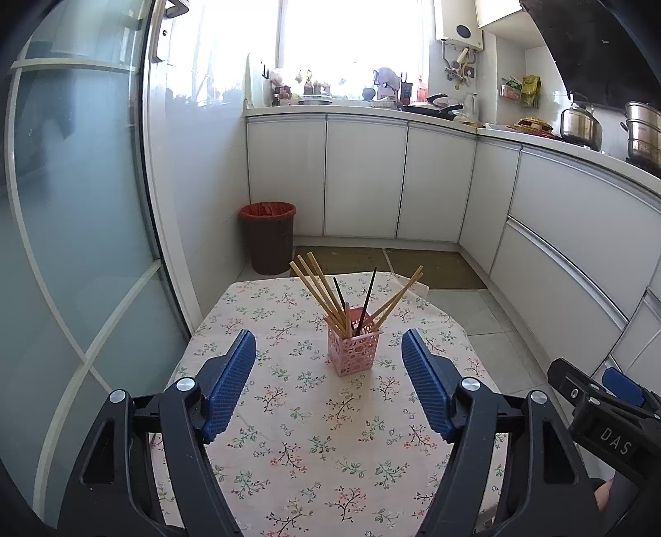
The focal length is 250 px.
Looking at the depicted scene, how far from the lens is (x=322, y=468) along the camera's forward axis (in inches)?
11.22

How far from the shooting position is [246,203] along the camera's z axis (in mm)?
1237

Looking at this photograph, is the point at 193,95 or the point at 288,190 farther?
the point at 288,190

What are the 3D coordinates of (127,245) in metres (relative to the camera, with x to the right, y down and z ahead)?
(-0.337, -0.041, 0.322)

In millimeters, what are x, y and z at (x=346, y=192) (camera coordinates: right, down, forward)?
(80, -401, 1267)

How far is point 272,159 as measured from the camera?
117.3cm

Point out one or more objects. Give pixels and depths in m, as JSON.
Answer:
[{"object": "table", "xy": [298, 450], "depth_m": 0.309}, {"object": "pink holder", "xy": [355, 349], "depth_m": 0.410}]

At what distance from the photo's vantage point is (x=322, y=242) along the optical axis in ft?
4.700

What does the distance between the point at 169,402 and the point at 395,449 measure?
0.370 metres

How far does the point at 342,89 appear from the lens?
1471 millimetres

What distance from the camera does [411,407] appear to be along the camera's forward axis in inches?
14.75

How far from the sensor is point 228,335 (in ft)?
1.688

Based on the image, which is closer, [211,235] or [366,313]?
[366,313]

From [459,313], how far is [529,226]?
0.476 meters

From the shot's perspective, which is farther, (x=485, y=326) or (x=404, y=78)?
(x=404, y=78)

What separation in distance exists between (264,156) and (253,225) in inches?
15.39

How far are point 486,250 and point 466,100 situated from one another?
3.678 ft

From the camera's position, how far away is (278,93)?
138.7 cm
